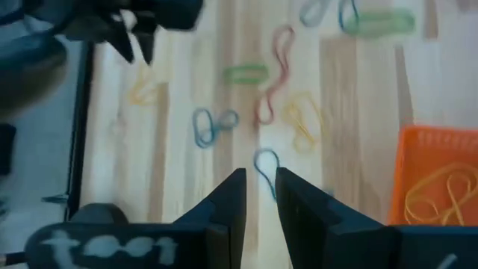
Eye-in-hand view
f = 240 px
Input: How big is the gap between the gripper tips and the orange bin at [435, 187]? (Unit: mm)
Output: 260 mm
